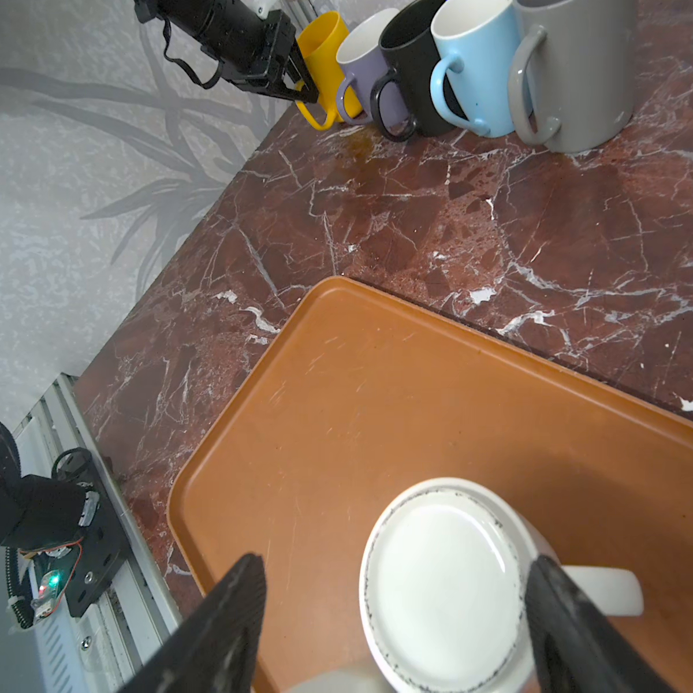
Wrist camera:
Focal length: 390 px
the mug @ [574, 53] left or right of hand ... right
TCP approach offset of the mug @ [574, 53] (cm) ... 27.3
